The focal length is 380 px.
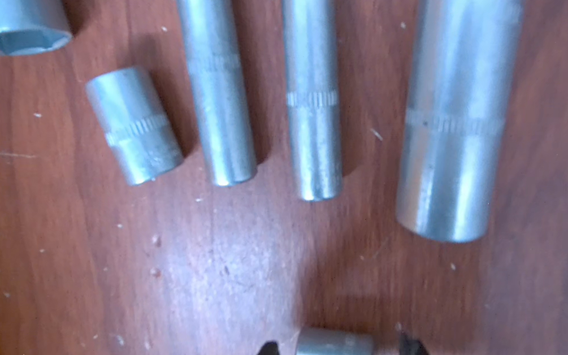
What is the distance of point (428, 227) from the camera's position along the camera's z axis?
2.88 inches

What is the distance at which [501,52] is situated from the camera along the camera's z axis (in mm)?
60

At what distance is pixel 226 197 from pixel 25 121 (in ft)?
0.190

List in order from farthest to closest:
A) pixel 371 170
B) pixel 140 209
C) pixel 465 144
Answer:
1. pixel 140 209
2. pixel 371 170
3. pixel 465 144

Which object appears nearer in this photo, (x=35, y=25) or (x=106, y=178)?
(x=35, y=25)

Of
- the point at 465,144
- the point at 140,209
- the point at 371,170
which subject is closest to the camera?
the point at 465,144

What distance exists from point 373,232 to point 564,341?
55 mm

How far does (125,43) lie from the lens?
0.328 ft

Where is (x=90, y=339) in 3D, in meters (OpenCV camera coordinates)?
(-0.056, 0.045, 0.130)

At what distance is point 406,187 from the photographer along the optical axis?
77 millimetres

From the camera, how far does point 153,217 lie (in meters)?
0.112

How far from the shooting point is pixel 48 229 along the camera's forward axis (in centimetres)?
12.2

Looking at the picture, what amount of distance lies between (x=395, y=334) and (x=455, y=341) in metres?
0.016

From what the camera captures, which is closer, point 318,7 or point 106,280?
point 318,7

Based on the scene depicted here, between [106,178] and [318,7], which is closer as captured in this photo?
[318,7]

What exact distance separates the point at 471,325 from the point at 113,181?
0.101 m

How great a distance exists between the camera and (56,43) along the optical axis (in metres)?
0.103

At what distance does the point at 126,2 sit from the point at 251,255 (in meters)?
0.066

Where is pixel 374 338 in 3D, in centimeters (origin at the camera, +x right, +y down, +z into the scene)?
(2.5, 4.1, 10.4)

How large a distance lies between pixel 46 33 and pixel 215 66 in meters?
0.045

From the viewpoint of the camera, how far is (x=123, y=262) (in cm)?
11.8

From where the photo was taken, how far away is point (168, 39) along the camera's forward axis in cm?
9.6

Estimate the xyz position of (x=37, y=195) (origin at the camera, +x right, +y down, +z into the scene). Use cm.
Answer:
(-6.7, 0.4, 12.0)
